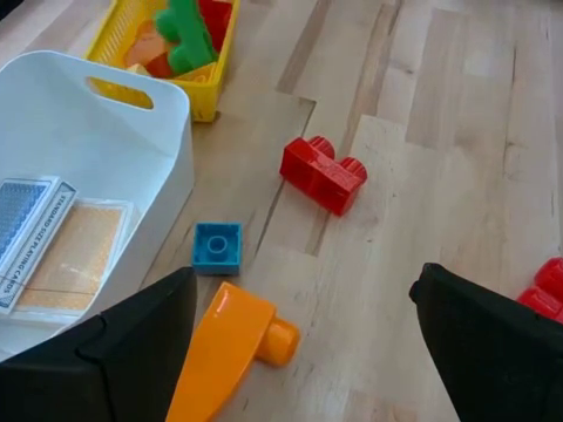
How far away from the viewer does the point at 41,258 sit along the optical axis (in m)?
0.245

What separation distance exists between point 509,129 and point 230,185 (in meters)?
0.264

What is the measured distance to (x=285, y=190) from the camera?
1.025 ft

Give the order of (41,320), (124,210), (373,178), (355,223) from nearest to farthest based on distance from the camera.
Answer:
1. (41,320)
2. (124,210)
3. (355,223)
4. (373,178)

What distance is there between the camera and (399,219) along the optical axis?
304 mm

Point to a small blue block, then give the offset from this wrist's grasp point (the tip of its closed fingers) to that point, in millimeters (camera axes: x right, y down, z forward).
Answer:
[216, 247], offset (-53, 6, 157)

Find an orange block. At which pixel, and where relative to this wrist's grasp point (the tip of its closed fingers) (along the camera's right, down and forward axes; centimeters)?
[233, 344], offset (-3.5, 5.8, 11.0)

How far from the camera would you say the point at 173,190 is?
0.866 ft

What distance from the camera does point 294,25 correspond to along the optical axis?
422 mm

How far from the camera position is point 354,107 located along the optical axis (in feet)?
1.191

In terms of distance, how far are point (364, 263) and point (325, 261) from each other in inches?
1.13

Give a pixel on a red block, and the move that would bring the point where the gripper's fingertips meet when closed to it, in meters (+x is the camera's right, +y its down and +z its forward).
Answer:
(321,176), offset (0.023, -0.046, 0.176)

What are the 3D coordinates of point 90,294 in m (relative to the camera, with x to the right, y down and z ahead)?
(-0.122, 0.054, 0.238)

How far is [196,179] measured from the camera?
0.314m

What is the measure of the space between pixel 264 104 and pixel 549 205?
26.0 centimetres

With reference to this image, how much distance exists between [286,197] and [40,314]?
0.620 feet

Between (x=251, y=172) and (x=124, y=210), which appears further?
(x=251, y=172)

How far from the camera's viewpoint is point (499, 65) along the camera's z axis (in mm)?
403

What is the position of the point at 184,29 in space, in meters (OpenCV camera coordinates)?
(-0.082, -0.153, 0.318)

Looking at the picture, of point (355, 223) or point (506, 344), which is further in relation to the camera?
point (355, 223)
